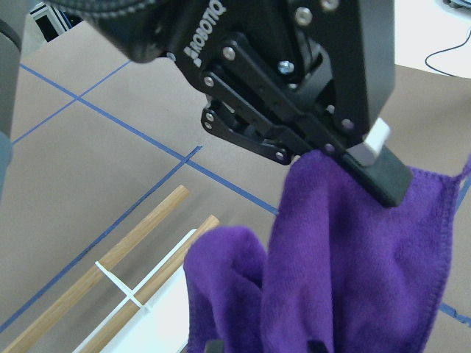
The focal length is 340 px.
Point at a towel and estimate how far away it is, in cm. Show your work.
Position in the image: (350, 277)
Endpoints: (188, 252), (450, 252)
Span in pixels = 450 - 188 = 262 px
Physical span ≈ 13.5 cm
Distance = focal length * physical span / span in pixels = 340 * 13.5 / 262 = 17.5 cm
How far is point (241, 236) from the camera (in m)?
0.19
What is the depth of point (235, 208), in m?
0.52
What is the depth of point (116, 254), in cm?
35.1
